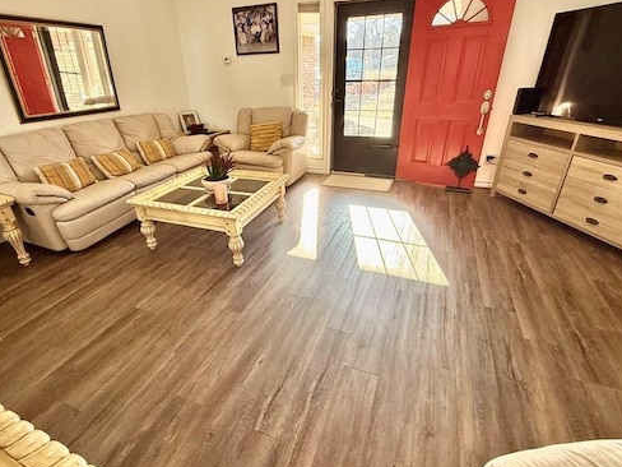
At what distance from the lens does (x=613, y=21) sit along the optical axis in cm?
242

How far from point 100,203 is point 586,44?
4096mm

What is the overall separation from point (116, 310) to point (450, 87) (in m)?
3.71

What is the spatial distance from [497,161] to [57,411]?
4110 millimetres

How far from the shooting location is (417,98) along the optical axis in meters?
3.62

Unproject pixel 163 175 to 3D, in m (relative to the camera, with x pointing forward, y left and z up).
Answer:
(3.12, 1.50, 0.59)

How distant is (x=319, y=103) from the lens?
163 inches

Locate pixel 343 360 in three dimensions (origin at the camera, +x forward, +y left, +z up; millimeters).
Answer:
(1601, -153, -627)

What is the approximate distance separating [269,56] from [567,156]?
3.37m

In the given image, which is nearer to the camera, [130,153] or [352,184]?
[130,153]

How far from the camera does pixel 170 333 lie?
1731 millimetres

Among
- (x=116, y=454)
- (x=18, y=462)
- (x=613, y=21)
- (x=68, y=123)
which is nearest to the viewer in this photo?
(x=18, y=462)

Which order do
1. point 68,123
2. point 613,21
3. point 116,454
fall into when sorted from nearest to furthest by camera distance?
point 116,454 < point 613,21 < point 68,123

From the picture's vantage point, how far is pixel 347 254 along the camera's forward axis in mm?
2490

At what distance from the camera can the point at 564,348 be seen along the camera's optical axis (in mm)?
1697

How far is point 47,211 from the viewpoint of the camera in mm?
2267

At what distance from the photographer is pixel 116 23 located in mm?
3368

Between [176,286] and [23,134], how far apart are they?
2.02 meters

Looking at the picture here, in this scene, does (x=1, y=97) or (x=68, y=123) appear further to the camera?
(x=68, y=123)

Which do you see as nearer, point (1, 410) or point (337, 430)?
point (1, 410)

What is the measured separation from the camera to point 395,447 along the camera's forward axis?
1248 millimetres

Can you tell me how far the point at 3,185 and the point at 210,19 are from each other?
3.19 m

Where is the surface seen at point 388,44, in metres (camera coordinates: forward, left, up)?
(3.64, -0.86, 2.16)
